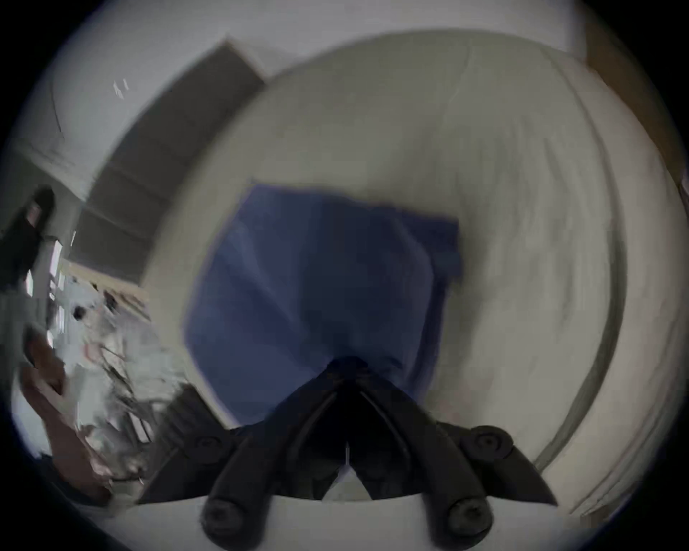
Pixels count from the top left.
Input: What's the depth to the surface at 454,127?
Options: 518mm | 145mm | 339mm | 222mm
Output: 145mm
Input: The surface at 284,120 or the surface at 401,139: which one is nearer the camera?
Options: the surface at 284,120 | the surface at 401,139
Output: the surface at 401,139
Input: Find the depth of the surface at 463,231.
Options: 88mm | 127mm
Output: 127mm
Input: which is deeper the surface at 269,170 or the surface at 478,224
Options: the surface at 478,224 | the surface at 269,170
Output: the surface at 269,170
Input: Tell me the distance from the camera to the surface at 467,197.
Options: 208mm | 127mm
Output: 127mm
